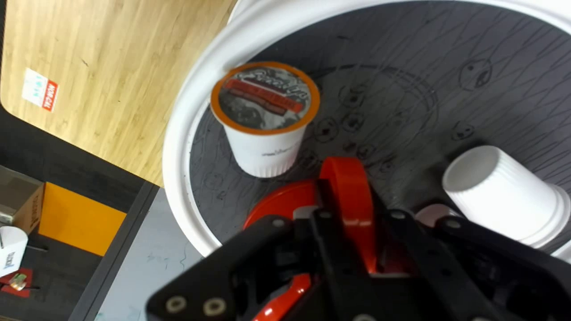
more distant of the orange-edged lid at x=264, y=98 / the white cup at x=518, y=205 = The white cup.
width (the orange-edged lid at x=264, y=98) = 4.8 cm.
